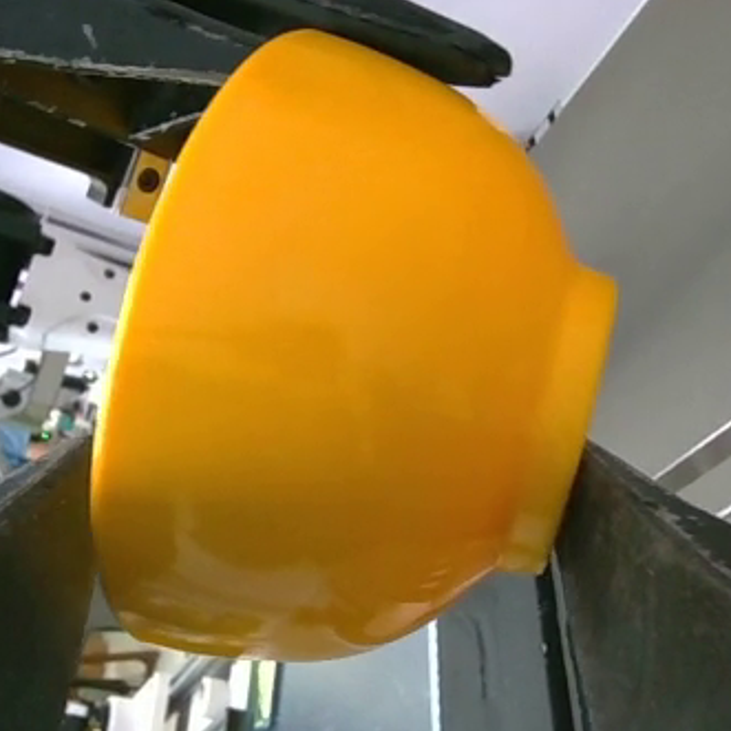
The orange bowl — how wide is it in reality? 6.6 cm.
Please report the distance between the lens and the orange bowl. 11.3 cm.
